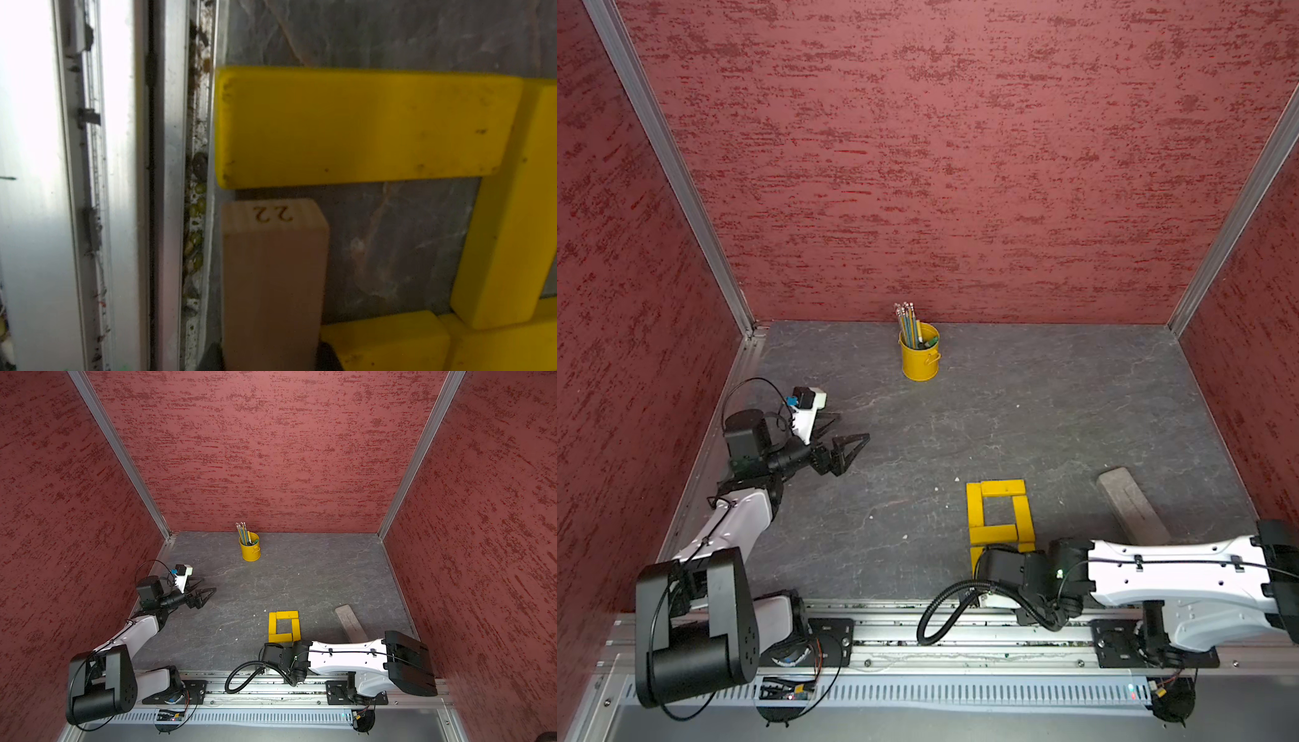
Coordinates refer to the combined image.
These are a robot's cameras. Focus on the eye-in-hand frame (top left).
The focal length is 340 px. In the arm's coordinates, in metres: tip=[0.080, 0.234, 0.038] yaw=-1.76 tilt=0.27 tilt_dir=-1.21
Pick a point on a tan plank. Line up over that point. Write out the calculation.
Tan plank: pixel (272, 296)
Where the gripper would land: (266, 367)
Error right in the picture: about 0.000 m
Error up in the picture: about 0.025 m
Picture right, in the arm's axes = (cos(yaw), sin(yaw)) = (cos(-1.76), sin(-1.76)) = (-0.188, -0.982)
Picture up, in the arm's axes = (-sin(yaw), cos(yaw)) = (0.982, -0.188)
Move = error right * picture right + error up * picture up = 0.000 * (-0.188, -0.982) + 0.025 * (0.982, -0.188) = (0.025, -0.005) m
New position = tip + move = (0.080, 0.234) + (0.025, -0.005) = (0.105, 0.229) m
Distance to move = sqrt(0.025^2 + (-0.005)^2) = 0.025 m
Already lined up (within 0.02 m)? 0.025 >= 0.02, so no
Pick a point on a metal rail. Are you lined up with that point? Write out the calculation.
Metal rail: pixel (121, 140)
Where the gripper would land: (266, 367)
Error right in the picture: about -0.036 m
Error up in the picture: about 0.055 m
Picture right, in the arm's axes = (cos(yaw), sin(yaw)) = (cos(-1.76), sin(-1.76)) = (-0.188, -0.982)
Picture up, in the arm's axes = (-sin(yaw), cos(yaw)) = (0.982, -0.188)
Move = error right * picture right + error up * picture up = -0.036 * (-0.188, -0.982) + 0.055 * (0.982, -0.188) = (0.061, 0.025) m
New position = tip + move = (0.080, 0.234) + (0.061, 0.025) = (0.141, 0.259) m
Distance to move = sqrt(0.061^2 + 0.025^2) = 0.066 m
Lined up (within 0.02 m)? 0.066 >= 0.02, so no
